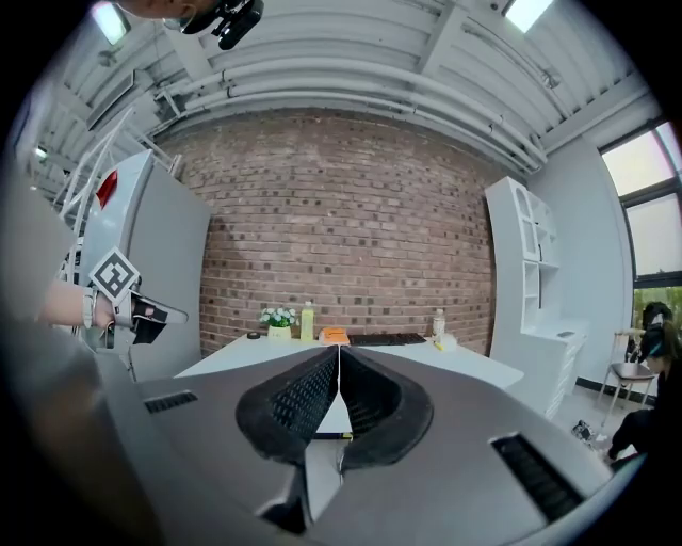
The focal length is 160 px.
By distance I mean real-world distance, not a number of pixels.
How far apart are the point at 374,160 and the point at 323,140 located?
41.1cm

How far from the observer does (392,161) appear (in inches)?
40.93

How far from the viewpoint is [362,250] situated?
0.96 m

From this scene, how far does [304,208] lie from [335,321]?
0.71 m

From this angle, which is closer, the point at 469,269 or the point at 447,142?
the point at 469,269

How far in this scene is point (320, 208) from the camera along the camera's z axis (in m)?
0.96

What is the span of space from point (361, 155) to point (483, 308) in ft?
4.96

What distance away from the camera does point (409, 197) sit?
102.6cm

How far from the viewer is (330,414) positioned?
0.33 metres

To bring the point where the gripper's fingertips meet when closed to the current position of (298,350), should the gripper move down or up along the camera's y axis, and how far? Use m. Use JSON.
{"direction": "down", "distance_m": 0.332}

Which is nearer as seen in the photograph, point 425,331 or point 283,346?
point 283,346

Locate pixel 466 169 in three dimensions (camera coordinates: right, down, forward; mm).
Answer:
(1158, -935, 1124)

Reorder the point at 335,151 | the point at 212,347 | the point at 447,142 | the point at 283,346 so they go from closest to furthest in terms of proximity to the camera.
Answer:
the point at 283,346
the point at 212,347
the point at 335,151
the point at 447,142

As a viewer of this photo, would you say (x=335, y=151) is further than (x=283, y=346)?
Yes

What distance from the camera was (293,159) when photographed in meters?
0.97

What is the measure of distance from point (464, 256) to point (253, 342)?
1.49m

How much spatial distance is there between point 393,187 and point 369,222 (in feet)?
1.11

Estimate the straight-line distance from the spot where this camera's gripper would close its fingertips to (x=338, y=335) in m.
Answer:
0.77

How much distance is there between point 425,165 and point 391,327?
1253 mm

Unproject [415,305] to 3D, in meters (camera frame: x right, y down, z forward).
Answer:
(0.473, 0.230, 0.967)

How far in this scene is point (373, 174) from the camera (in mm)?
1013

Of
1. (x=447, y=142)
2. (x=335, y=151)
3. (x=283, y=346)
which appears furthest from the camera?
(x=447, y=142)

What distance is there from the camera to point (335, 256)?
94.4 centimetres

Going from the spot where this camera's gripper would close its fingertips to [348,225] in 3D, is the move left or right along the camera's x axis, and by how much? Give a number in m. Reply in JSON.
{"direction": "right", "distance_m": 0.053}

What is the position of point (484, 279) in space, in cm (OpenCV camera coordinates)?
(115.1, 8.2, 104.4)

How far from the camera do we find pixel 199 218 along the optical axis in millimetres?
723

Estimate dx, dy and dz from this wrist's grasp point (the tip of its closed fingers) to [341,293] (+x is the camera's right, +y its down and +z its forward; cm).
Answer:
(0.8, 8.8, 82.3)
